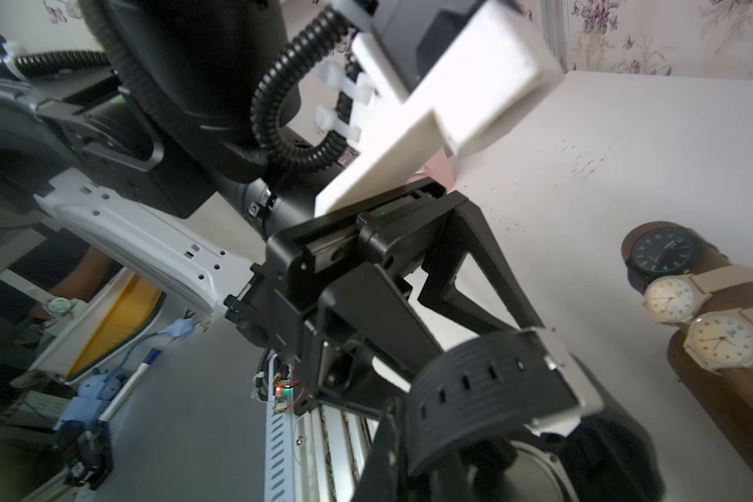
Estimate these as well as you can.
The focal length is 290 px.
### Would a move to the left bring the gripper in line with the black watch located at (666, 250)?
No.

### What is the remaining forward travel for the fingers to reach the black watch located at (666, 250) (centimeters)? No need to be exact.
14 centimeters.

